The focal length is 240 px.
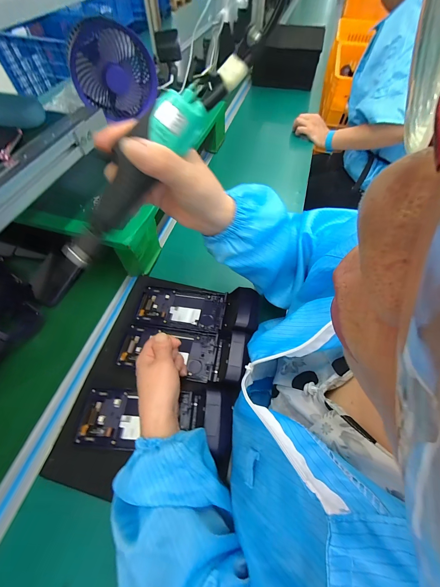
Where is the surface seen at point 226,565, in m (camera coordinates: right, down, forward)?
(0.006, 0.260, 0.234)

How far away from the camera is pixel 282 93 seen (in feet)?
3.26

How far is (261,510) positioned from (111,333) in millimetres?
339

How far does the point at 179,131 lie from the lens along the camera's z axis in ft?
0.69

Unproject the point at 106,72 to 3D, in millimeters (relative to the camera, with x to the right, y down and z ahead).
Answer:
(-221, -429, 475)

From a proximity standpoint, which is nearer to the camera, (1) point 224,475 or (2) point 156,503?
(2) point 156,503

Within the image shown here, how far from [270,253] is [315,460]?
23.2 centimetres

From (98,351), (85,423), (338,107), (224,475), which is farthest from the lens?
(338,107)

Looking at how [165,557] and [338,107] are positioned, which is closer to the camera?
[165,557]

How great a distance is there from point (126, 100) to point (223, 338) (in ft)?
1.76

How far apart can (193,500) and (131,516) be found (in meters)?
0.09

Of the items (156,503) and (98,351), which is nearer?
(156,503)

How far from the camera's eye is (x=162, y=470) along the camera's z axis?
0.26m

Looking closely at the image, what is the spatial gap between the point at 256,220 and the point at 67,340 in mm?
421

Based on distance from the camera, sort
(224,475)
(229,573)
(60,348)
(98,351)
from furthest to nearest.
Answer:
1. (60,348)
2. (98,351)
3. (224,475)
4. (229,573)

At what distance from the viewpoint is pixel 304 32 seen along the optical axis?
3.646 ft

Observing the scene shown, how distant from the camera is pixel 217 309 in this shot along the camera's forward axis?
0.45 m

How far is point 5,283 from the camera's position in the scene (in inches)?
18.50

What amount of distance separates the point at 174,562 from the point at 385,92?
99.1 centimetres

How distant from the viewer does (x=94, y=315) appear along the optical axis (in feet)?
1.68

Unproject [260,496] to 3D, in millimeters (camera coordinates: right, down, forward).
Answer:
(40, 202, 244)

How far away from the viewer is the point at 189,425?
35.9 cm

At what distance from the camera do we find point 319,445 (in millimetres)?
179
